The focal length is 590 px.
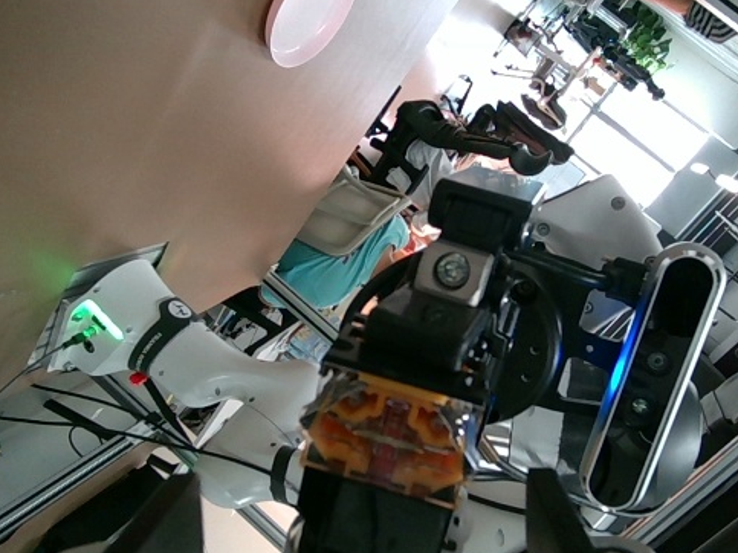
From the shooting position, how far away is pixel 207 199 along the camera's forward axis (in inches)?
41.58

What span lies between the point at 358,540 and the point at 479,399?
0.164 ft

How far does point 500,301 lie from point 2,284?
76.3cm

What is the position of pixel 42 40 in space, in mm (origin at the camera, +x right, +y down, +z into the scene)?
(-298, -216, 550)

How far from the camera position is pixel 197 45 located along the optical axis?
73.2 cm

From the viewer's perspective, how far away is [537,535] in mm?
138

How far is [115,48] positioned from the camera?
24.70 inches

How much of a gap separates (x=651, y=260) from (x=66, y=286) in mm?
849

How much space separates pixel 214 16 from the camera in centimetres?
71.8

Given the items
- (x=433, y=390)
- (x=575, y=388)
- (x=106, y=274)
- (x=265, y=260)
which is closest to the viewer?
(x=433, y=390)

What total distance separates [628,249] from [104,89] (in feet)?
1.943

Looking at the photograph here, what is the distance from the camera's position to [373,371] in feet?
0.497

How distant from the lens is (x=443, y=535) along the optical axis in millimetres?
150

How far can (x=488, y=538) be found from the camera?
1.671ft

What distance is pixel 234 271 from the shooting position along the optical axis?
1451 millimetres

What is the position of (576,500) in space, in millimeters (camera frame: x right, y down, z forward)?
(101, 109, 284)

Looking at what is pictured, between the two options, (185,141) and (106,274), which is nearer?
(185,141)

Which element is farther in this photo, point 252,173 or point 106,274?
point 252,173

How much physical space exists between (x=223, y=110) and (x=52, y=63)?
1.072 feet

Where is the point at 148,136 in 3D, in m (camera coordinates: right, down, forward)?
(-0.288, -0.184, 0.788)

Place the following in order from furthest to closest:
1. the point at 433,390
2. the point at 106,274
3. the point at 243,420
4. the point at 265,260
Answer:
the point at 265,260 → the point at 106,274 → the point at 243,420 → the point at 433,390

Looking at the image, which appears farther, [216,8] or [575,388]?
[216,8]

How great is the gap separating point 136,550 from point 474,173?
0.136m
